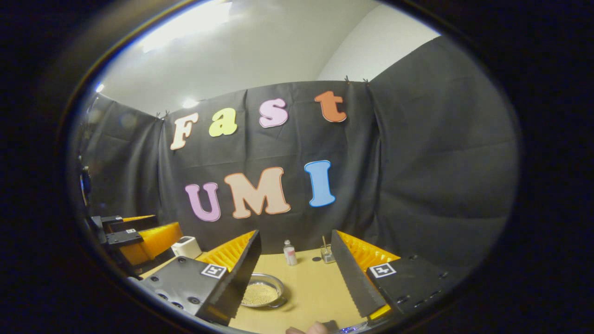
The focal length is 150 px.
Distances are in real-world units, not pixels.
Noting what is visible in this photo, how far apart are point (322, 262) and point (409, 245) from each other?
1.740 ft

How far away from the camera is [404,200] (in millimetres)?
686

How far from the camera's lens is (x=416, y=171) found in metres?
0.612

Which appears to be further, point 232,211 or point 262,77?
point 262,77

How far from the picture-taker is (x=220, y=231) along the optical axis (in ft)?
2.702

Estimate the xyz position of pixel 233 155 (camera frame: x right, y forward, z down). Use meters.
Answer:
(-0.405, 0.870, -0.108)

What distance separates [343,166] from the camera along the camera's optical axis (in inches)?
35.99

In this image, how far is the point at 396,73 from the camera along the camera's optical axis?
0.613 m

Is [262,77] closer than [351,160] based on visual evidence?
No

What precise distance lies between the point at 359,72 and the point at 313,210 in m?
1.532

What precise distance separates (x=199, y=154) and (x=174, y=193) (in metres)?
0.408

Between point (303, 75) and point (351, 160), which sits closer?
point (351, 160)

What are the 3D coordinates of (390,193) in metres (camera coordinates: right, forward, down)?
(0.580, 0.804, 0.164)

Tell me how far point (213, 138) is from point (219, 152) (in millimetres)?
136

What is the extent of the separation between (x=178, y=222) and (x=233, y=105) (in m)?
1.075

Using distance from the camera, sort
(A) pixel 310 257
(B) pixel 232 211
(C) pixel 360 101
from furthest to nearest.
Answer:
(C) pixel 360 101 > (B) pixel 232 211 > (A) pixel 310 257

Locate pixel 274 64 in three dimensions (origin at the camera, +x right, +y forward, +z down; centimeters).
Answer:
(-37.7, 182.2, -196.0)

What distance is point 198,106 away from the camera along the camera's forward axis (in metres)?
0.904

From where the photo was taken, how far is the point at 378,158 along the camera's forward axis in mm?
898

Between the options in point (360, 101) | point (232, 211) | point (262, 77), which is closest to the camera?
point (232, 211)

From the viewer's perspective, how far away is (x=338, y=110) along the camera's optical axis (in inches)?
36.78

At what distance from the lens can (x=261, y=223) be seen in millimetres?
856

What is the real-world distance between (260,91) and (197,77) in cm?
182.8
